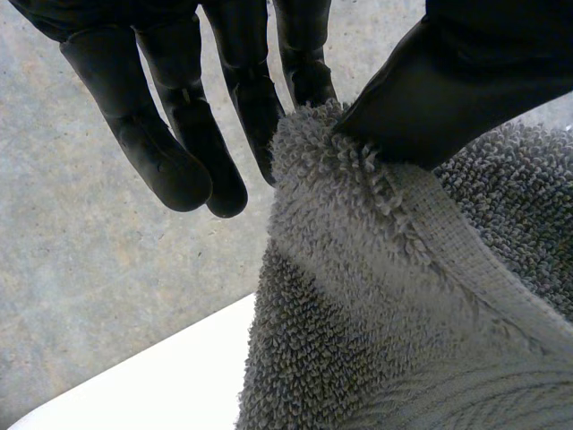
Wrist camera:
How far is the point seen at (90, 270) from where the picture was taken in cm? 52.6 centimeters
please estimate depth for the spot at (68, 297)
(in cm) 52.0 centimeters
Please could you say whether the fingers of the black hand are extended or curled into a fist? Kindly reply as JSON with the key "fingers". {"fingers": "extended"}
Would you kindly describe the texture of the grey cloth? The grey cloth has a fluffy, looped terry texture, with a flatter woven band along part of it.
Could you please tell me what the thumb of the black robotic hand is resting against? The thumb is resting against a grey towel.
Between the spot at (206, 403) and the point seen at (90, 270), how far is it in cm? 30.5 centimeters
